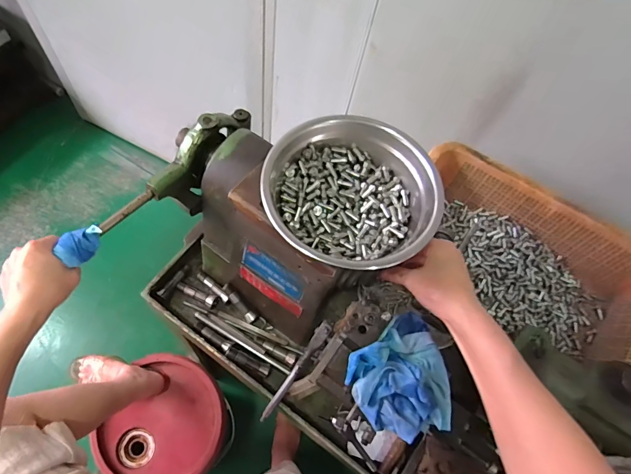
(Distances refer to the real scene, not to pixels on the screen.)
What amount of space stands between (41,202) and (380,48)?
4.765 feet

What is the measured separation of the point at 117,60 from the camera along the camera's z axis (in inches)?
56.46

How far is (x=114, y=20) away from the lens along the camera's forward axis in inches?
52.35

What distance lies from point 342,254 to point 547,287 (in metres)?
0.467

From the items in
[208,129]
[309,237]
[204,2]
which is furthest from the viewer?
[204,2]

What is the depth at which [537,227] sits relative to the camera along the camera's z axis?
717mm

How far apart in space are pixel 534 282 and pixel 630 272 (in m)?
0.133

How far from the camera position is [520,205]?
28.00 inches

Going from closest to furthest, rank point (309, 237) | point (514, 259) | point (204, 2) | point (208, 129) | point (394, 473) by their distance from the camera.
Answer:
point (309, 237) → point (208, 129) → point (394, 473) → point (514, 259) → point (204, 2)

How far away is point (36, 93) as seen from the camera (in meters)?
1.688

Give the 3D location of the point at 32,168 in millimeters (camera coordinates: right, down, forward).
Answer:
(-1187, -286, 1503)

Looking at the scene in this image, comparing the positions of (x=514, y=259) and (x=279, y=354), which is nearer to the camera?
(x=279, y=354)

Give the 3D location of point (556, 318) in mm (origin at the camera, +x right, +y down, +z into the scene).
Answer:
(389, 138, 691)

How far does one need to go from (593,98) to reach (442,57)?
1.258ft

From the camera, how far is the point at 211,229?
1.832 feet

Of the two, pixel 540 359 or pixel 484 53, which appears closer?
pixel 540 359

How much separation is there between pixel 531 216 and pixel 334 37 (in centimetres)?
49.7

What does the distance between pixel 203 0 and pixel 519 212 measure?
122.5 centimetres

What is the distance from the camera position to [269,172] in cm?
38.9

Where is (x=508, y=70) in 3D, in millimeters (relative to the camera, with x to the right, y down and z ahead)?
(307, -265, 712)

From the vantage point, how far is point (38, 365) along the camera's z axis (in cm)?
115.1

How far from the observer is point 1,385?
0.308 m

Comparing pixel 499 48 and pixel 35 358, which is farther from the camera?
pixel 35 358
